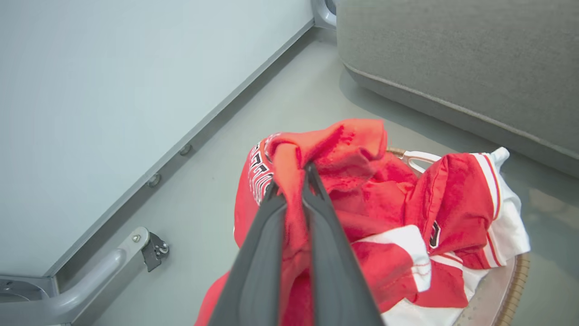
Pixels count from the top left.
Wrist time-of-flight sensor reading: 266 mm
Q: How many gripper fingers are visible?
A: Two gripper fingers
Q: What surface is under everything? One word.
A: Floor
Q: Estimate the camera's range to the red jersey near <334, 150>. Answer in cm. Digits only.
A: 10
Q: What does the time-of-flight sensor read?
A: The time-of-flight sensor reads 266 mm.
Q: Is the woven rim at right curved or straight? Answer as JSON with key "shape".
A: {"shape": "curved"}
